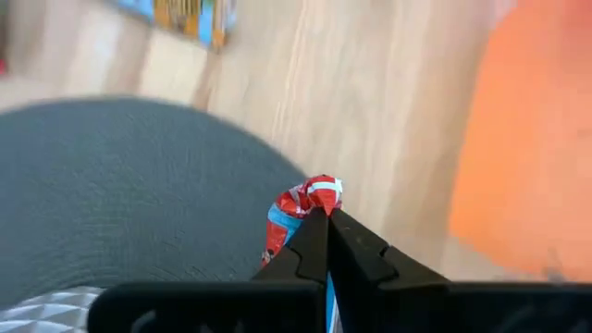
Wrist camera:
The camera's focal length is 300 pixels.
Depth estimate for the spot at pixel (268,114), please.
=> 208mm, roughly.
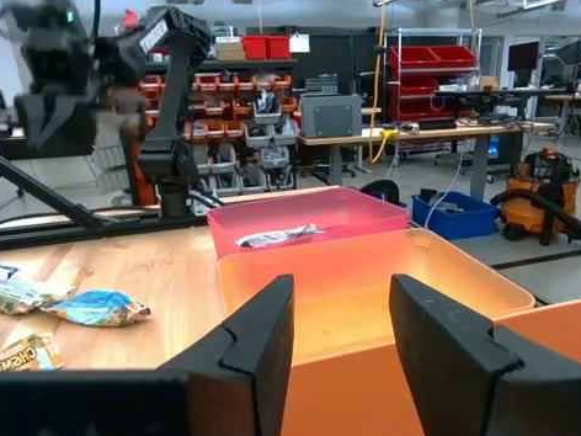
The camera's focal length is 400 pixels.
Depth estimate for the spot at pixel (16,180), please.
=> 654mm, roughly.
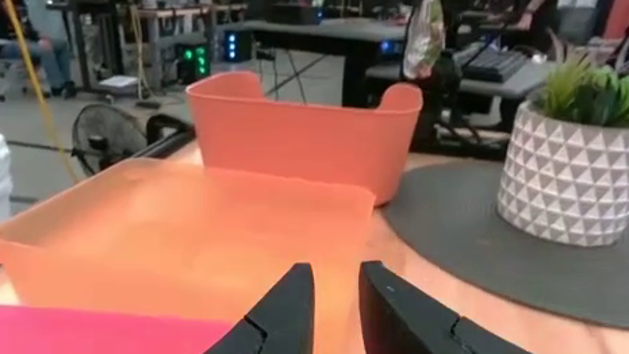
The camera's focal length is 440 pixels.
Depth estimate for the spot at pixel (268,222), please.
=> 442mm, roughly.
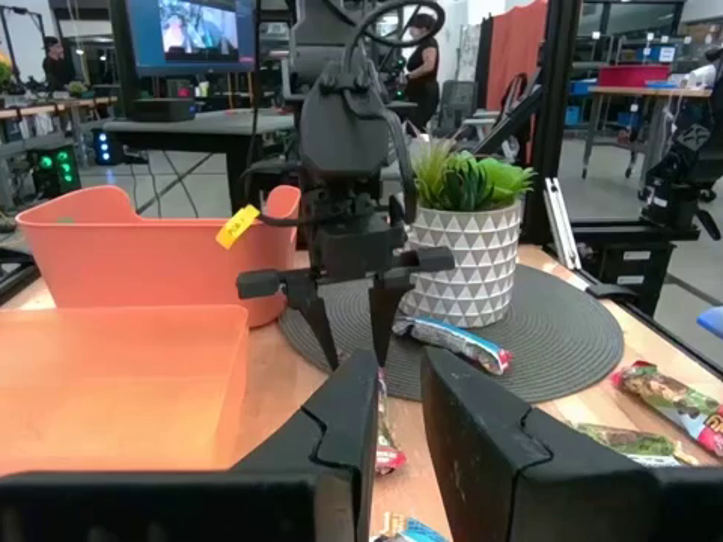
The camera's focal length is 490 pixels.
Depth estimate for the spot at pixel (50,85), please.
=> 4526mm, roughly.
